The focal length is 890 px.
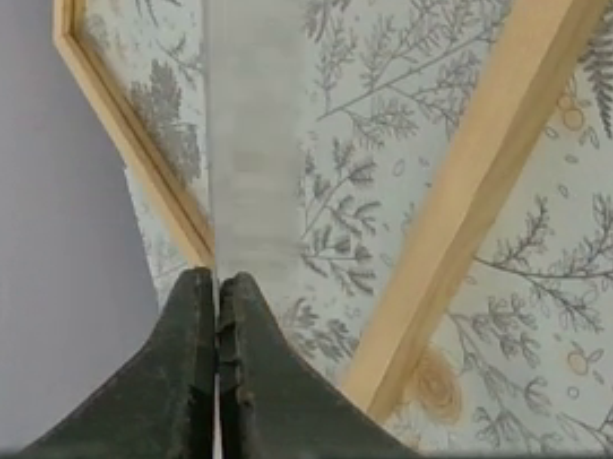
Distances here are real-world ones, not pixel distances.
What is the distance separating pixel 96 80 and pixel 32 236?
0.153 metres

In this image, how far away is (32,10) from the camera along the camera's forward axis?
0.746 m

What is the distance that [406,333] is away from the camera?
0.401m

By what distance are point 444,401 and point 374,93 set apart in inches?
5.76

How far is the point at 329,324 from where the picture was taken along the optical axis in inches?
19.48

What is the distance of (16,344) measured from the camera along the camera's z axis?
730 millimetres

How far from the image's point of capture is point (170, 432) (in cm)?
8.3

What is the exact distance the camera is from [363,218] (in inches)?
17.35

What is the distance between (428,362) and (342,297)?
0.225 feet

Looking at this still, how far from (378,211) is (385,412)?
0.109m

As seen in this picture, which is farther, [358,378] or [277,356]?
[358,378]

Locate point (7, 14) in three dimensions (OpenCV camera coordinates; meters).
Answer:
(-0.257, -0.185, 0.735)

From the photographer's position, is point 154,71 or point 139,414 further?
point 154,71

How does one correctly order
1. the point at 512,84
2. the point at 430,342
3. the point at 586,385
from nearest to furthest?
the point at 512,84, the point at 586,385, the point at 430,342

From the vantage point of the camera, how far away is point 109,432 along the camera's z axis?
0.272 feet

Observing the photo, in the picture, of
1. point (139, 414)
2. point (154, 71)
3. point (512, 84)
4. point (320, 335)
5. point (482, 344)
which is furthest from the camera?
point (154, 71)

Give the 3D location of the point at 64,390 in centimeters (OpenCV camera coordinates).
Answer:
(-20.7, 13.7, 74.9)

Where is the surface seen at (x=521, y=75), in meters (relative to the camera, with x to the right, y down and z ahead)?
(0.071, -0.051, 0.300)

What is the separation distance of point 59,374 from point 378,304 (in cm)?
42.6

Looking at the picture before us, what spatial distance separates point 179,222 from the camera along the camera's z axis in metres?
0.599

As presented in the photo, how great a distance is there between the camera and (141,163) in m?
0.628

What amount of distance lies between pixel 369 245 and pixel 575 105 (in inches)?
6.01

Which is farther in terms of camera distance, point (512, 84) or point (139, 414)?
point (512, 84)
